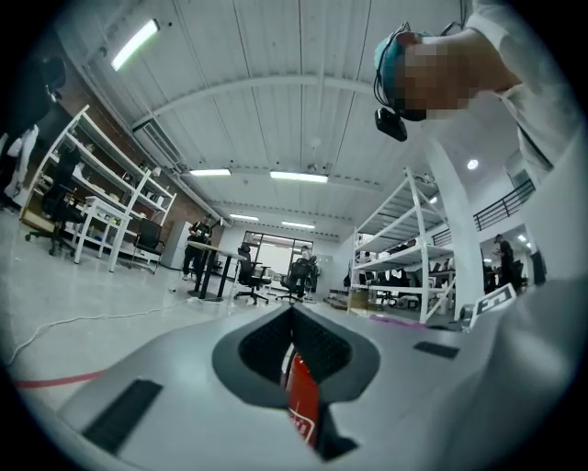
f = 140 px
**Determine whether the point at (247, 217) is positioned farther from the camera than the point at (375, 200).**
Yes

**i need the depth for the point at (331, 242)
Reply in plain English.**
Seen from the camera, the point at (331, 242) lies at a depth of 5.45 m.

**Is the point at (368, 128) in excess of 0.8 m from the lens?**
Yes

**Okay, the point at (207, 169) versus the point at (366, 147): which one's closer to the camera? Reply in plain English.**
The point at (207, 169) and the point at (366, 147) differ in depth, and the closer of them is the point at (366, 147).

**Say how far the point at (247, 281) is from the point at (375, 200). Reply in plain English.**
The point at (247, 281) and the point at (375, 200) are 3.67 m apart.

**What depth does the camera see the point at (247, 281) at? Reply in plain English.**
Along the camera's viewing axis, the point at (247, 281) is 2.36 m out.

